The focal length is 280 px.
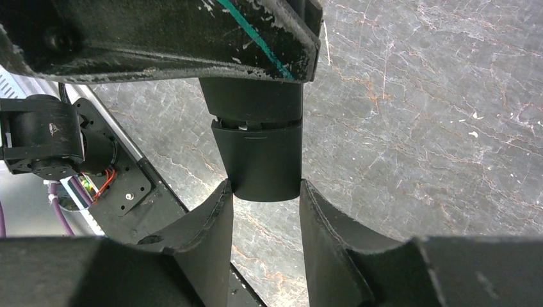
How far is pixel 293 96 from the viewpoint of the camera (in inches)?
4.30

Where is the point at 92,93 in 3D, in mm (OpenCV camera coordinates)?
(-290, -99, 449)

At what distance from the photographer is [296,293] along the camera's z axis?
1.179 ft

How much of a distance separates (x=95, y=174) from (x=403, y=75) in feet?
1.518

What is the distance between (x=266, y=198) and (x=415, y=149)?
291mm

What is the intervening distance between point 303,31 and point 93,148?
15.20 inches

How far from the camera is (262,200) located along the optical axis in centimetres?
14.7

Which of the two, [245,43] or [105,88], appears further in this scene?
[105,88]

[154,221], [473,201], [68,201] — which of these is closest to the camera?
[473,201]

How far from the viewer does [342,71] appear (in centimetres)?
39.1

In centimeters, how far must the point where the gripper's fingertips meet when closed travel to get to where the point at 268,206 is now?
23.7

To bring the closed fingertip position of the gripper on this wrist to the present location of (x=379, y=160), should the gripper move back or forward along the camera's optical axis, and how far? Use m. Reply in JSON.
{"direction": "forward", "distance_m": 0.218}

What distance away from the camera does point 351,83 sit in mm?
387

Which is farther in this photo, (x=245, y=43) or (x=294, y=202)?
(x=294, y=202)

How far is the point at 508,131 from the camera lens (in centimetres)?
34.9

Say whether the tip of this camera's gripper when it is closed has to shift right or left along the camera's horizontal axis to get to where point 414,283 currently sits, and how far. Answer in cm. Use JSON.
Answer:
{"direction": "right", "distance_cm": 2.0}

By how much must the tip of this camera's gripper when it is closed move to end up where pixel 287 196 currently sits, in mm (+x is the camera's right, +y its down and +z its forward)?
(10, 5, -2)

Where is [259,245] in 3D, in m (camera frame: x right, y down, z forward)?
(-0.014, 0.125, 0.375)

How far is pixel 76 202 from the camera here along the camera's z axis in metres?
0.425

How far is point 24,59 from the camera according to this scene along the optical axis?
0.073 m

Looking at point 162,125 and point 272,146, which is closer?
point 272,146

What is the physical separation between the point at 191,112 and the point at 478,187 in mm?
402

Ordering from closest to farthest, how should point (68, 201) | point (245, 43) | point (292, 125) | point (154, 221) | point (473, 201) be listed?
point (245, 43) < point (292, 125) < point (473, 201) < point (154, 221) < point (68, 201)

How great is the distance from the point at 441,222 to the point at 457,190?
1.83 inches

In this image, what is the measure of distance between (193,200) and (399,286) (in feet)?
1.257

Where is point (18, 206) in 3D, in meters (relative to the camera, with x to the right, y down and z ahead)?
(-0.402, 0.084, 0.438)

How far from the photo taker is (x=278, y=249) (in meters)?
0.371
